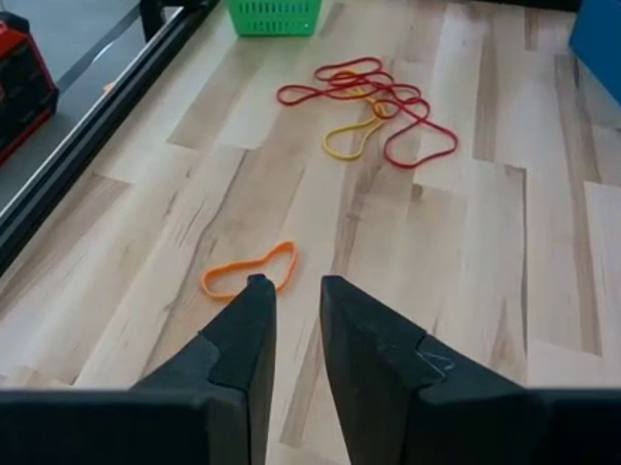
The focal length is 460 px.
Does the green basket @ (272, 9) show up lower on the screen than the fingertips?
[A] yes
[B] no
B
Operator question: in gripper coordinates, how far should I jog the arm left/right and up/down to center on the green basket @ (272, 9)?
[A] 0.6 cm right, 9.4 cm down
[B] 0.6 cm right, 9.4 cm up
B
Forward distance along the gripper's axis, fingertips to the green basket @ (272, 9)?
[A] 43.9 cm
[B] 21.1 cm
A
